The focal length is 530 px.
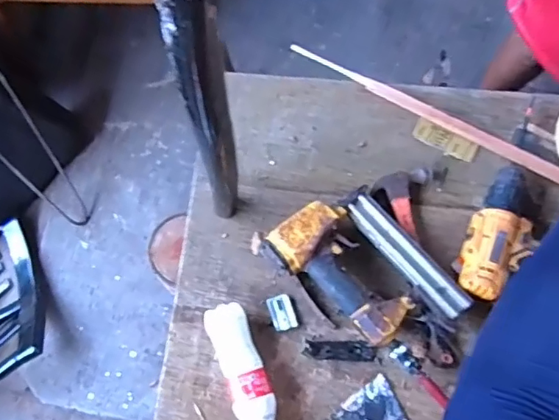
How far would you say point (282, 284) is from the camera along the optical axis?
0.746 metres

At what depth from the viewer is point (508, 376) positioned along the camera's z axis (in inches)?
12.33

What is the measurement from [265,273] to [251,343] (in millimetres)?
109

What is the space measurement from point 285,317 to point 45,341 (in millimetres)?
722

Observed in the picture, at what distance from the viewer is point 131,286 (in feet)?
4.040

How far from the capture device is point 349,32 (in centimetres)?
147.0

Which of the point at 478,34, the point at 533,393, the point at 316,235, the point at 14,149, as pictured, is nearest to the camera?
the point at 533,393

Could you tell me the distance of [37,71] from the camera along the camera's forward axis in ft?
4.213

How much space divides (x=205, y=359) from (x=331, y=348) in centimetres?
17.0

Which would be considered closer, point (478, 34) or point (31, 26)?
point (31, 26)

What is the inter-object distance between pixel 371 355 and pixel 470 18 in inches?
42.46

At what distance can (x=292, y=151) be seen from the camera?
816mm

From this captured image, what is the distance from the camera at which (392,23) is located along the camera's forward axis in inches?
58.49

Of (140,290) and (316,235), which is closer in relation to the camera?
(316,235)

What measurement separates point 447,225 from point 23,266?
3.059 ft

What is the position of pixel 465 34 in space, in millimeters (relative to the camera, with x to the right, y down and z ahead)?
(457, -438, 1465)

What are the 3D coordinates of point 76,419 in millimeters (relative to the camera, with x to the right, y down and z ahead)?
(-504, 525, 1233)

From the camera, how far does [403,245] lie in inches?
28.99

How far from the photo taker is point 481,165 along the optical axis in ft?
2.688

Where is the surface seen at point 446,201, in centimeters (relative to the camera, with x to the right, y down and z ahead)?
(23.1, -0.9, 79.9)

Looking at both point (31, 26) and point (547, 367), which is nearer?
point (547, 367)

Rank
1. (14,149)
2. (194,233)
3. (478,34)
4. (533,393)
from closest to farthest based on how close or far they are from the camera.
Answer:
(533,393) < (194,233) < (14,149) < (478,34)

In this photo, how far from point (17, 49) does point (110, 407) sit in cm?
89.0
